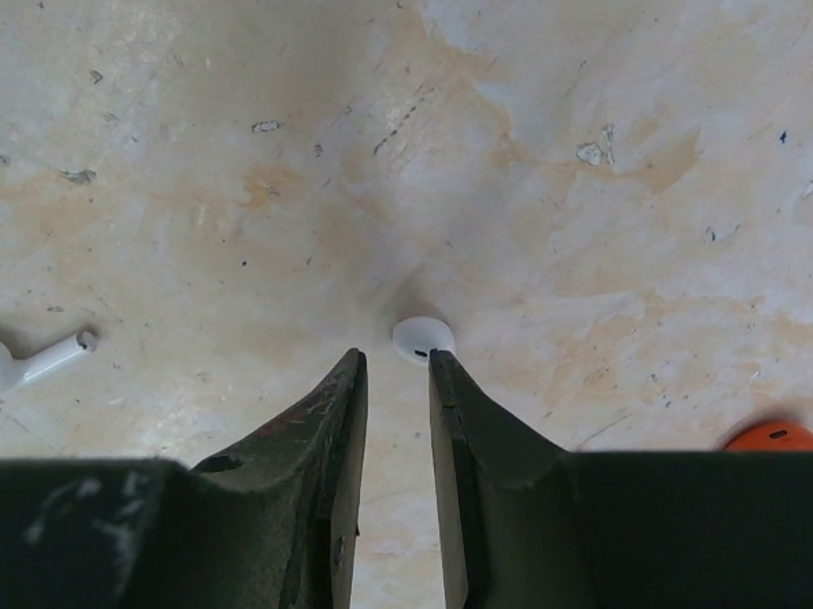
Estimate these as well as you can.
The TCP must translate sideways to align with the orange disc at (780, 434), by 163 mm right.
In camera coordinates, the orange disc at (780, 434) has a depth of 231 mm.
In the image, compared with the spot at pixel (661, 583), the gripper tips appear higher.
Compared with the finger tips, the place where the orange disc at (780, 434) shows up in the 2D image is lower.
